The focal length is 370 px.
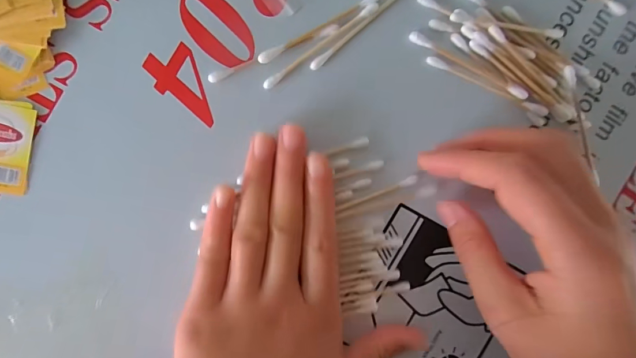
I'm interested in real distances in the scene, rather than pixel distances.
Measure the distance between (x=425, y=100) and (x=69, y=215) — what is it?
0.637ft

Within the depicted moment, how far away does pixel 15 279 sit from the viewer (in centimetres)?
18.1

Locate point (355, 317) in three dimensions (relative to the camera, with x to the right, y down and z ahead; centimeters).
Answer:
(2.1, 7.6, 20.9)

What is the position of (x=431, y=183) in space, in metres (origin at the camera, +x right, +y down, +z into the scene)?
(0.062, 0.002, 0.206)

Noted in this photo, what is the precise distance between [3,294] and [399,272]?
0.203 meters

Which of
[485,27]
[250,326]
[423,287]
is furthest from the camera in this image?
[423,287]

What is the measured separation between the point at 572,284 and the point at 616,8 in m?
0.169

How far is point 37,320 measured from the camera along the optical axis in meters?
0.186

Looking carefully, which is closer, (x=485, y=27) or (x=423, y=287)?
(x=485, y=27)

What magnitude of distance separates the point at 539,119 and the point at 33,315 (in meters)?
0.287

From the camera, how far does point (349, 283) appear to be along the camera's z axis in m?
0.208

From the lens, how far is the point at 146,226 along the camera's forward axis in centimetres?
19.0

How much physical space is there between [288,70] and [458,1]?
10.0cm

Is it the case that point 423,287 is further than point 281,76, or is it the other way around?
point 423,287

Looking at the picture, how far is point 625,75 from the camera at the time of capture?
0.221m

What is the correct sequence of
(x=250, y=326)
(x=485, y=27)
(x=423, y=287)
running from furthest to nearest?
(x=423, y=287), (x=485, y=27), (x=250, y=326)

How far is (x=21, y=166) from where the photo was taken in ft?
0.578

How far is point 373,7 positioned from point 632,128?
17.0cm

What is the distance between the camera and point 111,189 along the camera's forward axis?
18.6 centimetres

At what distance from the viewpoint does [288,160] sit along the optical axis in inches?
7.20

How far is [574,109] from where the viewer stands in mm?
210

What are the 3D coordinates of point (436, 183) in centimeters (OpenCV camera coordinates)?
(6.4, 0.2, 20.6)
